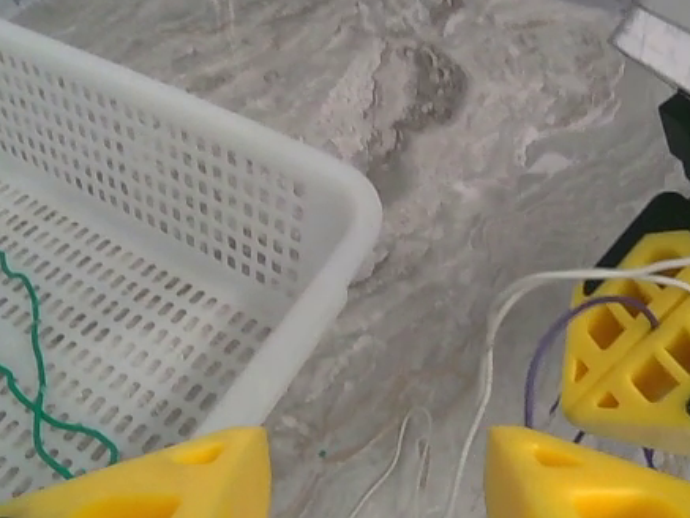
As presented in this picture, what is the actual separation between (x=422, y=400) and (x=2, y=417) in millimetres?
215

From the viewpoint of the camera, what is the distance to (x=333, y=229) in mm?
295

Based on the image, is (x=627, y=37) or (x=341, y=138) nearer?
(x=627, y=37)

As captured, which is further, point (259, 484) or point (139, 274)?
point (139, 274)

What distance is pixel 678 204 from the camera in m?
0.168

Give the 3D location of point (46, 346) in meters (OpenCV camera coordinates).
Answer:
(-0.163, 0.048, 0.347)

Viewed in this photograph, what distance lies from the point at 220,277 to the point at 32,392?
4.48 inches

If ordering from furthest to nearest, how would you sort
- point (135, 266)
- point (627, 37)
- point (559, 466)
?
point (135, 266)
point (627, 37)
point (559, 466)

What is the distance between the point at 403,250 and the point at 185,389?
0.505ft

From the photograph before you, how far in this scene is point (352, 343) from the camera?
35.2 centimetres

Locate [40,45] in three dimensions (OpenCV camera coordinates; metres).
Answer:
(-0.175, -0.123, 0.353)

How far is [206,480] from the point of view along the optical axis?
7.5cm

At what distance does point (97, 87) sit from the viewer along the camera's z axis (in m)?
0.342

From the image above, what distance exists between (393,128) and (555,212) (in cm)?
13.5

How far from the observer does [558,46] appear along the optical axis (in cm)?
52.6

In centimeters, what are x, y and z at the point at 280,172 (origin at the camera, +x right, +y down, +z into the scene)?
(-3.1, -4.2, 30.2)

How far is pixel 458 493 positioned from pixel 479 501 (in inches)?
0.40

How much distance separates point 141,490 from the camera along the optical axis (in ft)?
0.242

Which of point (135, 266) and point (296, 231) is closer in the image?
point (296, 231)

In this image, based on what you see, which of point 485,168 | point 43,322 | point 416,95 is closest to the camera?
point 43,322

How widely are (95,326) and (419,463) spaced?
0.194 m

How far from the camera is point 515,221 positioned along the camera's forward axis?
0.404 metres

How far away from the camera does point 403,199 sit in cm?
41.8
